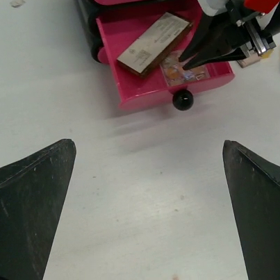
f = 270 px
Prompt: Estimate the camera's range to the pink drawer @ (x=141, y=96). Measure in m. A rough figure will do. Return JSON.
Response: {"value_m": 0.36}

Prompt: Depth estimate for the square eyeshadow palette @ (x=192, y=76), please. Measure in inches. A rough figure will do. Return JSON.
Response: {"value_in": 16}

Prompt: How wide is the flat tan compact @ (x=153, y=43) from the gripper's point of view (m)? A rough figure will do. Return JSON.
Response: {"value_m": 0.05}

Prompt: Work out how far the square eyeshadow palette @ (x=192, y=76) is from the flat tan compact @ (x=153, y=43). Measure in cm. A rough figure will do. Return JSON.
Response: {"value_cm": 8}

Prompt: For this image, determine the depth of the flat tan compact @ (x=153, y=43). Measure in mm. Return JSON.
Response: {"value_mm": 410}

